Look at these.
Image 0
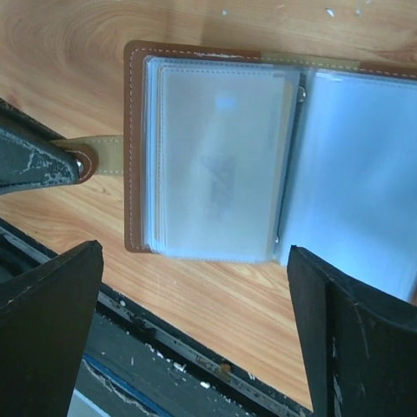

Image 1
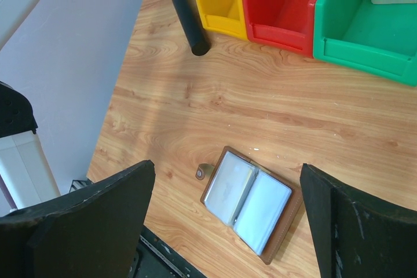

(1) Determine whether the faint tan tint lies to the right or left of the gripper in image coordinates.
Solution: Right.
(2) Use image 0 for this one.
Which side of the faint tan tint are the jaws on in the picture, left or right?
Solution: Right.
